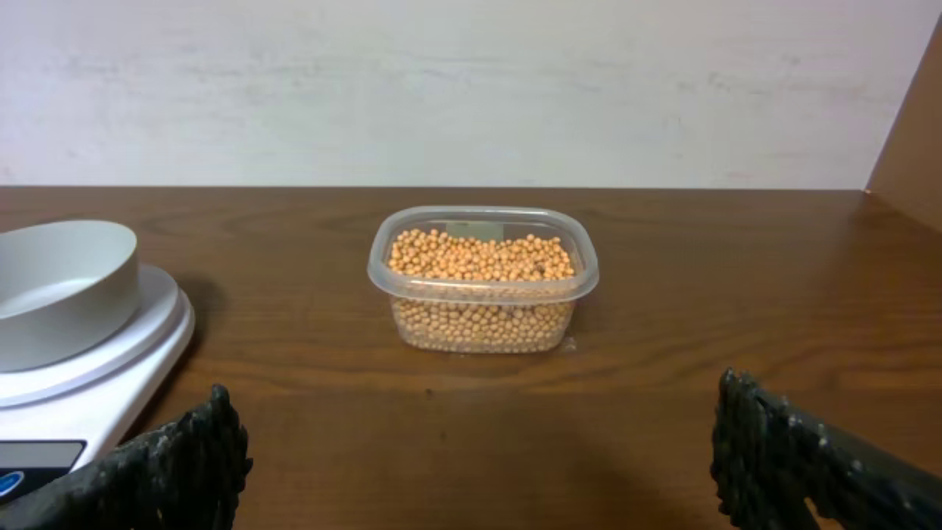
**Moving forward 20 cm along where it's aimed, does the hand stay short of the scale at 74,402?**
No

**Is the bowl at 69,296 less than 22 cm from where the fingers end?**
No

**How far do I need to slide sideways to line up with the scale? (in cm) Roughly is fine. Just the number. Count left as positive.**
23

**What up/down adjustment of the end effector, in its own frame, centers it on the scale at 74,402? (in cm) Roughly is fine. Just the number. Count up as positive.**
-12

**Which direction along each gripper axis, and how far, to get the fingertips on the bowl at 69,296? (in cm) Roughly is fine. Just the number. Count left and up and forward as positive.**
(23, -6, 16)

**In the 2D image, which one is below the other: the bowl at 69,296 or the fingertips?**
The fingertips

